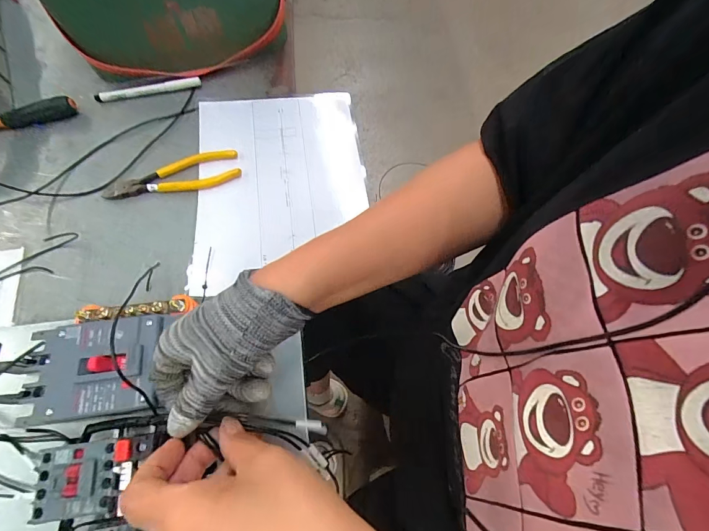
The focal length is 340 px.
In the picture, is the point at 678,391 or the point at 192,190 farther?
the point at 192,190

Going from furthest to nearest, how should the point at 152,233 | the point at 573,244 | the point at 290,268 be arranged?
the point at 152,233
the point at 290,268
the point at 573,244

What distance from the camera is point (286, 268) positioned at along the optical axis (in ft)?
0.80

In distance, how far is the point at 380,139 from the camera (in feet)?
4.25

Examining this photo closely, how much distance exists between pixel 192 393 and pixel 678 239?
26.6 cm

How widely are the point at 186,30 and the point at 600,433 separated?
0.59 meters

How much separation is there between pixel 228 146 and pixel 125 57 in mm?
172

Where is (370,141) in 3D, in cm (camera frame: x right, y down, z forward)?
(5.7, -44.7, 123.8)

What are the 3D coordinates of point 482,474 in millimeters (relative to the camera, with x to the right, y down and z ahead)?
(77, 126, 207)

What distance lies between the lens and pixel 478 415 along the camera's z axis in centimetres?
22.1

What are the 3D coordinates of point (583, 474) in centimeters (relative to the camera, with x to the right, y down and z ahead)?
(9.1, 8.3, 13.6)

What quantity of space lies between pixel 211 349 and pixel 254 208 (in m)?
0.25

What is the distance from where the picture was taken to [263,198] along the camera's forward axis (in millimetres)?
435

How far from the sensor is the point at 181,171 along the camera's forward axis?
43.7 centimetres

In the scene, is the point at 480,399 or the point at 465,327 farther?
the point at 465,327

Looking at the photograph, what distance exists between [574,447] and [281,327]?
16.9 cm

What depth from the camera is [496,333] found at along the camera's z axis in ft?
0.69

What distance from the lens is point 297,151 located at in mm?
470

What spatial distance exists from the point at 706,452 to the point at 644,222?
83 mm

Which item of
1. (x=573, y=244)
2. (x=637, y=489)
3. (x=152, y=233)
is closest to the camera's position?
(x=637, y=489)

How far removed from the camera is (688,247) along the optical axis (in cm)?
13.0

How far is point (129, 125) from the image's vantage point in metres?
0.46

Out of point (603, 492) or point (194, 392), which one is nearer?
point (603, 492)
